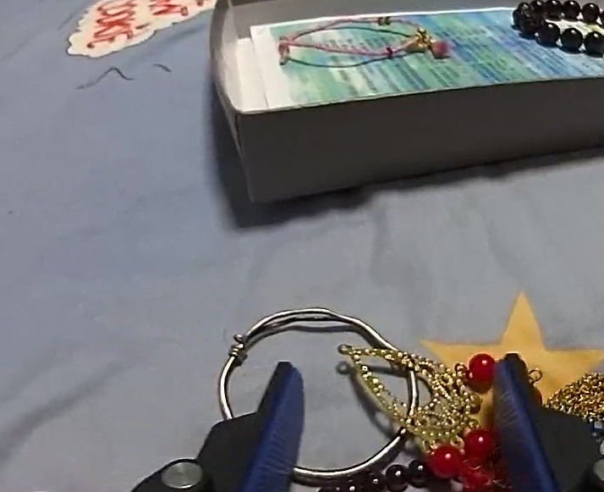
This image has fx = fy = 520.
The estimated depth of the spot at (526, 53) from the camera is 0.27 metres.
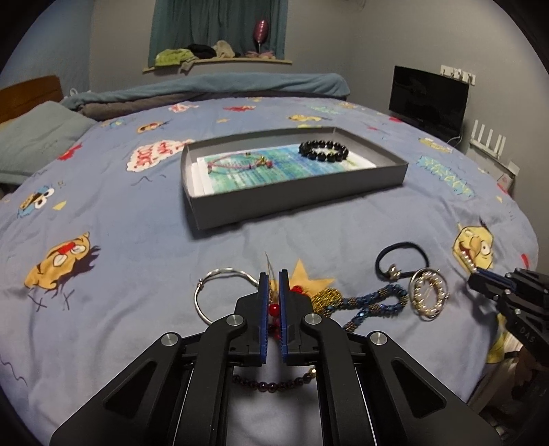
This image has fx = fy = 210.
The estimated depth of the spot at (305, 389) from the camera is 0.10 metres.
